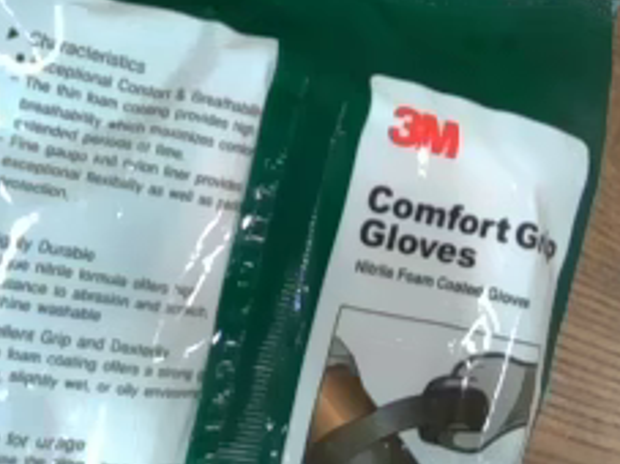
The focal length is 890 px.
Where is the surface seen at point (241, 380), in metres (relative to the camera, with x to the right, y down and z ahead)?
(-0.013, 0.028, 0.175)

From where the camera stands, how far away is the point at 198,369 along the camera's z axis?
17.2 cm

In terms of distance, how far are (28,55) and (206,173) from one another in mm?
38

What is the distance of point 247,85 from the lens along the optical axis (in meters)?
0.171

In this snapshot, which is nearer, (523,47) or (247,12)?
(247,12)

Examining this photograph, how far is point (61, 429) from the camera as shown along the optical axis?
0.538ft

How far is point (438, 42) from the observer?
0.615 feet

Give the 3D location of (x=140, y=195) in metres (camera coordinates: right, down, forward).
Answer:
(-0.030, -0.007, 0.166)

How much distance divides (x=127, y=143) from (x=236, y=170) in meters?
0.021

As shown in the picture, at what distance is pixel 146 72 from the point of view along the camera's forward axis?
0.546 ft

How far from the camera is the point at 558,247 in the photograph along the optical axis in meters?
0.198

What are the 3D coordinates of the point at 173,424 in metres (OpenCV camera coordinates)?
(-0.025, 0.036, 0.171)

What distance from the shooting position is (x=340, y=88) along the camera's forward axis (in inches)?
7.01

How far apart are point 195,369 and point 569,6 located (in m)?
0.121

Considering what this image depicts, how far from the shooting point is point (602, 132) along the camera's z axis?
209 mm

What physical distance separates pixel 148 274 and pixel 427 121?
6.4 cm

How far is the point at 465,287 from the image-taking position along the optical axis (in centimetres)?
18.8

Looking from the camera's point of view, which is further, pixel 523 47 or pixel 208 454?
pixel 523 47

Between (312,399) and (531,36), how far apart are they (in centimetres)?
9.5

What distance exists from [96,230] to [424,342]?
0.228 feet
